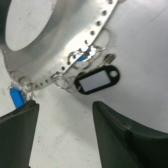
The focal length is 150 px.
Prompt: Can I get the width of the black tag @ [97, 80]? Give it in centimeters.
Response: 2.2 cm

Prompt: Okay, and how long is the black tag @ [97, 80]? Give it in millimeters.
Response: 48 mm

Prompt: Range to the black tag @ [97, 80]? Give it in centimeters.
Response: 15.5 cm

